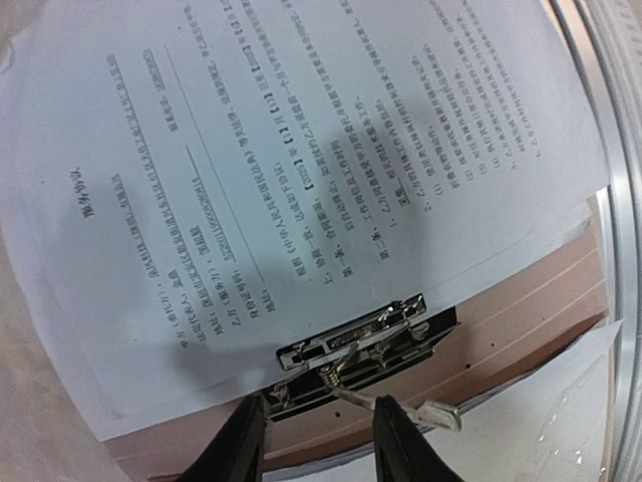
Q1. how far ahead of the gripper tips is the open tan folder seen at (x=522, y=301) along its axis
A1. Roughly 63 millimeters.

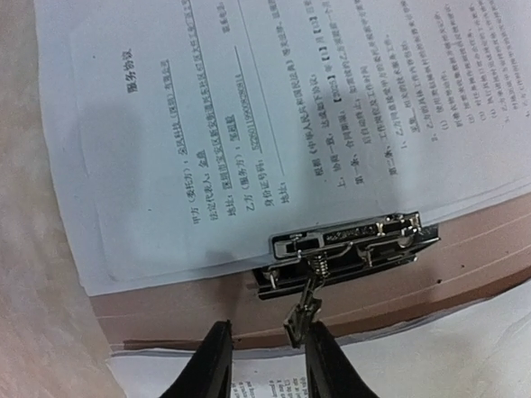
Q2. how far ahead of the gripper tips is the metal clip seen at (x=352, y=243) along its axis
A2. Roughly 54 millimeters.

